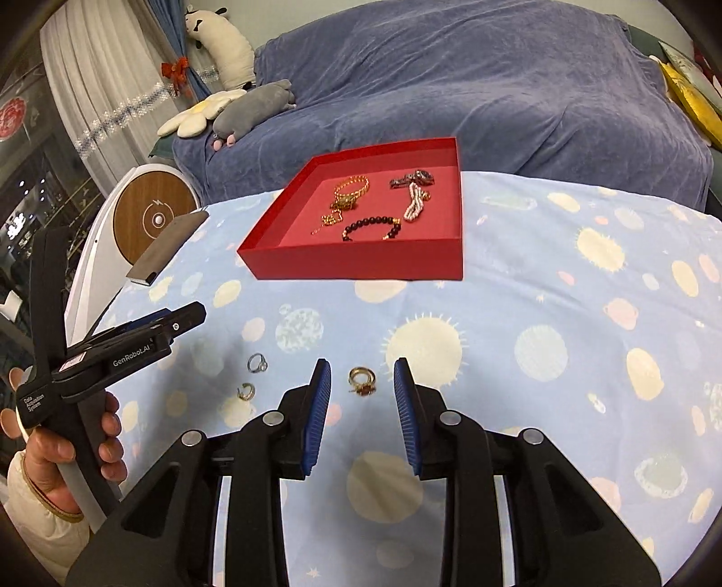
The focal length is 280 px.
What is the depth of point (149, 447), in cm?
20.4
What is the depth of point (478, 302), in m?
0.223
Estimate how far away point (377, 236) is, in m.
0.316
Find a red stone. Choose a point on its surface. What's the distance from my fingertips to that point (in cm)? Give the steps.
Where the fingertips would meet: at (363, 369), depth ≈ 12.9 cm
Red stone: at (363, 380), depth ≈ 20.8 cm
Ahead = object depth − fingertip depth = 20.8 − 12.9 = 7.9 cm
Right of the fingertips ≈ 0.0 cm
Down from the fingertips ≈ 3.1 cm
Straight-line distance = √(ahead² + right² + down²) = √(7.9² + 0.0² + 3.1²) = 8.5 cm
